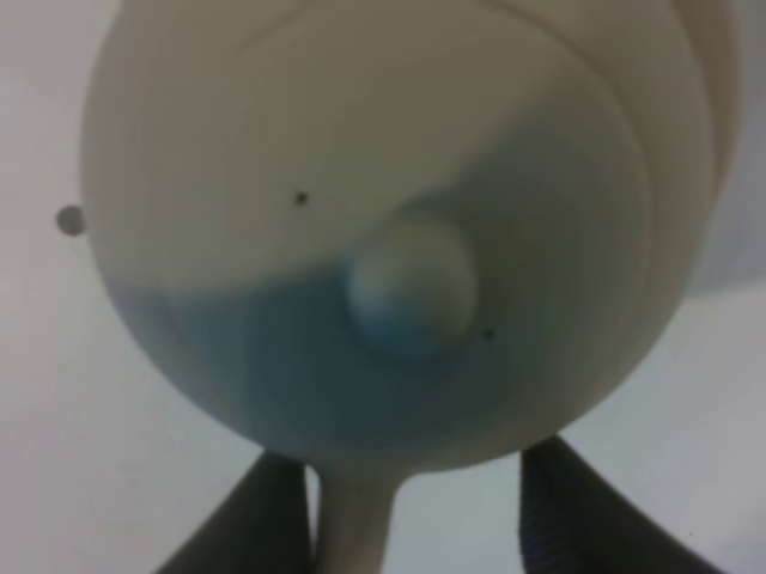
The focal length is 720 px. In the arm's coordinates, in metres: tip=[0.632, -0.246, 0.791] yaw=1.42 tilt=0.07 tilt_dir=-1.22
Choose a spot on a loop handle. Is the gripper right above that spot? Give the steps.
Loop handle: at (353, 526)
Where the gripper would land: (413, 334)
Offset right in the picture ≈ -0.008 m
Offset up in the picture ≈ 0.002 m
Picture right, in the arm's axes = (cos(yaw), sin(yaw)) = (cos(1.42), sin(1.42)) = (0.150, 0.989)
Picture up, in the arm's axes = (-sin(yaw), cos(yaw)) = (-0.989, 0.150)
Move = offset right × picture right + offset up × picture up = -0.008 × (0.150, 0.989) + 0.002 × (-0.989, 0.150) = (-0.003, -0.008) m
Target = tip + move = (0.632, -0.246) + (-0.003, -0.008) = (0.629, -0.254) m
Length of the move = √((-0.003)² + (-0.008)²) = 0.009 m
Lined up (within 0.02 m)? 0.009 < 0.02, so yes
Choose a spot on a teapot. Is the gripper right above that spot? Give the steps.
Teapot: at (383, 239)
Where the gripper would land: (413, 334)
Offset right in the picture ≈ -0.002 m
Offset up in the picture ≈ 0.049 m
Picture right, in the arm's axes = (cos(yaw), sin(yaw)) = (cos(1.42), sin(1.42)) = (0.150, 0.989)
Picture up, in the arm's axes = (-sin(yaw), cos(yaw)) = (-0.989, 0.150)
Move = offset right × picture right + offset up × picture up = -0.002 × (0.150, 0.989) + 0.049 × (-0.989, 0.150) = (-0.049, 0.005) m
Target = tip + move = (0.632, -0.246) + (-0.049, 0.005) = (0.583, -0.241) m
Length of the move = √((-0.049)² + 0.005²) = 0.049 m
Lined up (within 0.02 m)? 0.049 ≥ 0.02, so no
